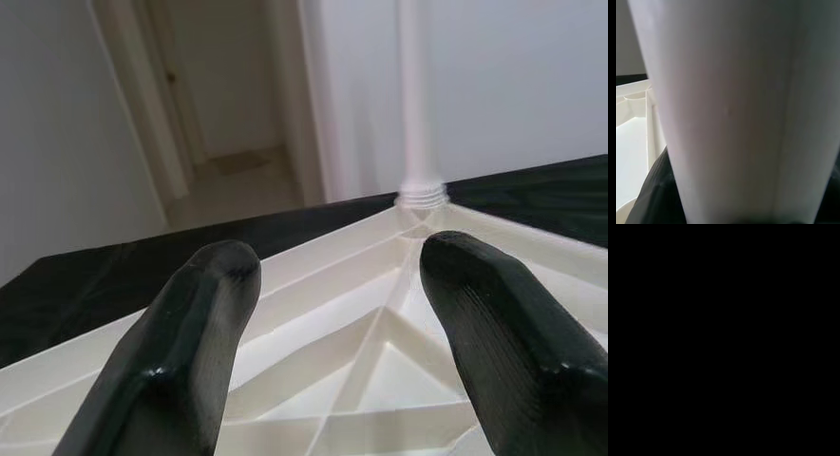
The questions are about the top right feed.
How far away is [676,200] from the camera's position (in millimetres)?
62

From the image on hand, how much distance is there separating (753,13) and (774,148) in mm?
34

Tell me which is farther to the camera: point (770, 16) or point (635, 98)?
point (635, 98)

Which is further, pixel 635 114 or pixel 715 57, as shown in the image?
pixel 635 114

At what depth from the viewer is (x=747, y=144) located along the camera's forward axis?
52 mm

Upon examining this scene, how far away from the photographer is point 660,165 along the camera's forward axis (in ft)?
0.214

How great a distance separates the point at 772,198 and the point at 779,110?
0.030 metres

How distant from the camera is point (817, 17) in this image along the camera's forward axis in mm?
43

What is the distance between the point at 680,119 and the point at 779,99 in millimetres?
28

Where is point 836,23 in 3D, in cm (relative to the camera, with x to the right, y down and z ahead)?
(2.5, -2.0, 4.4)

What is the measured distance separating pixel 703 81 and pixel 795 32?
24 millimetres

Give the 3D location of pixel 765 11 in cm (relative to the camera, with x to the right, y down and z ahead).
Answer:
(0.8, -2.1, 4.1)

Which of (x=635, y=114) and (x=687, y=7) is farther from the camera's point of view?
(x=635, y=114)

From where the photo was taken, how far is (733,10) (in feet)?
0.133

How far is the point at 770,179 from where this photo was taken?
0.057m

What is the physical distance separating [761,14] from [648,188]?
59mm

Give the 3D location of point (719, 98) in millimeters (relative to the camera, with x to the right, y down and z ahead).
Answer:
(-2, -3, 48)

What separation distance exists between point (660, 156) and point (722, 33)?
49mm

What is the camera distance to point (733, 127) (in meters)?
0.051

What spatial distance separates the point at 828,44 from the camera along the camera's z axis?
46 mm

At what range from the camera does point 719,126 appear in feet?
0.168
